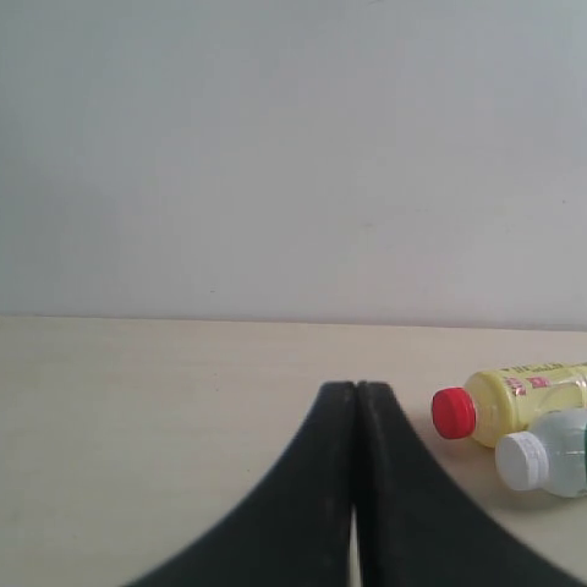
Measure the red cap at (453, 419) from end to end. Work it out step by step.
True size ~ 4.0 cm
Edges: (453, 388), (453, 438)
Apparent size = 438 - 388 = 50 px
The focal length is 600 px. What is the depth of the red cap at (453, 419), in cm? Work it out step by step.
Depth = focal length * true size / apparent size = 600 * 4.0 / 50 = 48.0 cm
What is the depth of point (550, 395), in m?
0.505
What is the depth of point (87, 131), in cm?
61.5
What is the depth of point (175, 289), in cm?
68.7
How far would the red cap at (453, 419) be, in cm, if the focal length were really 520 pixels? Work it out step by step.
Depth = focal length * true size / apparent size = 520 * 4.0 / 50 = 41.6 cm
